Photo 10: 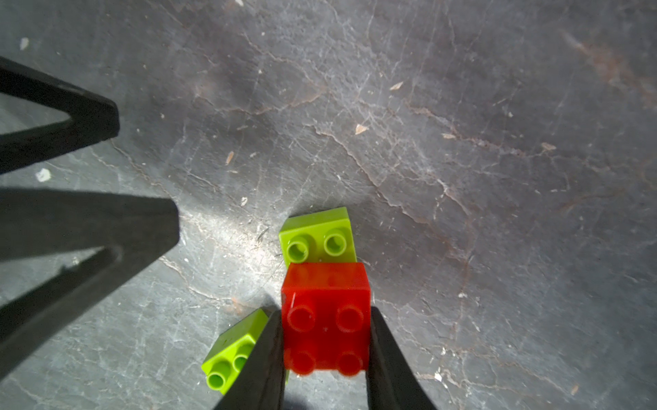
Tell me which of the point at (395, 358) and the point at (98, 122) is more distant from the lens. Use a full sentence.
Looking at the point at (395, 358) and the point at (98, 122), the one further back is the point at (98, 122).

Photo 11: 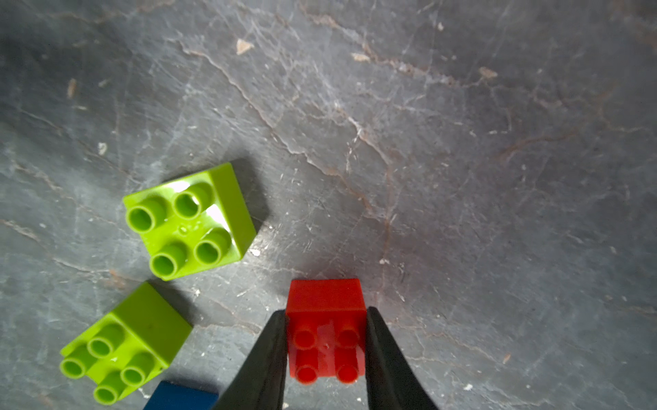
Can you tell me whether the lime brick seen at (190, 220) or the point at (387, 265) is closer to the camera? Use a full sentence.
Between the point at (387, 265) and the lime brick seen at (190, 220), the nearer to the camera turns out to be the lime brick seen at (190, 220).

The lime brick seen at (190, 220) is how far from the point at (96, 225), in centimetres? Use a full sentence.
The distance of the point at (96, 225) from the lime brick seen at (190, 220) is about 5.7 centimeters.

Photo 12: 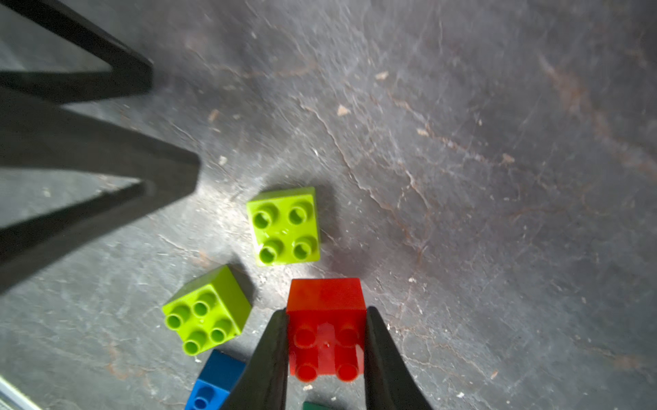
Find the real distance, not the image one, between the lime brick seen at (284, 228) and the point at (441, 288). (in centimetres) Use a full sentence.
The straight-line distance between the lime brick seen at (284, 228) and the point at (441, 288) is 10.0 centimeters.

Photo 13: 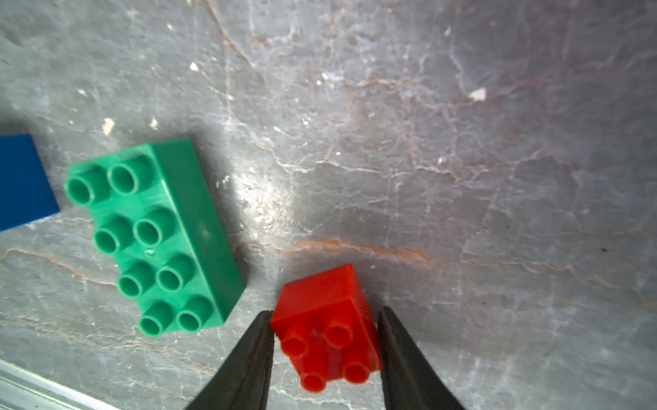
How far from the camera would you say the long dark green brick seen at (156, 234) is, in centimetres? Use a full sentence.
The range from the camera to the long dark green brick seen at (156, 234) is 7.5 centimeters.

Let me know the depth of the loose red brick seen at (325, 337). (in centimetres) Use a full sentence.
The z-distance from the camera to the loose red brick seen at (325, 337) is 7.5 centimeters.

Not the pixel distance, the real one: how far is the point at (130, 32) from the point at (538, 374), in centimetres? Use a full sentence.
A string stretched from the point at (130, 32) to the point at (538, 374) would measure 20.2 centimeters.

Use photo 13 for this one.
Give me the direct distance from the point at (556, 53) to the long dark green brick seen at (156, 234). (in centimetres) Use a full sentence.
The point at (556, 53) and the long dark green brick seen at (156, 234) are 13.2 centimeters apart.

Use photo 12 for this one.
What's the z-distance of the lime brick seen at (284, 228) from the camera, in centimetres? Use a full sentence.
The distance between the lens and the lime brick seen at (284, 228) is 10.9 centimeters.

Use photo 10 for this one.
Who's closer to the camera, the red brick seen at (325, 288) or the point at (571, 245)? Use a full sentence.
In the depth comparison of the red brick seen at (325, 288) and the point at (571, 245), the closer one is the red brick seen at (325, 288).

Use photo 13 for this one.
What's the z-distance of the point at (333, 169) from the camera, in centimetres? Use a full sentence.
The point at (333, 169) sits 8.3 centimeters from the camera.

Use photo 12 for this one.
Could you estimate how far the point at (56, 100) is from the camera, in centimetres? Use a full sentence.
Measured from the camera, the point at (56, 100) is 10.0 centimeters away.

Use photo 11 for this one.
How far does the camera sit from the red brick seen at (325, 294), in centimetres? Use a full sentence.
The red brick seen at (325, 294) sits 9.7 centimeters from the camera.

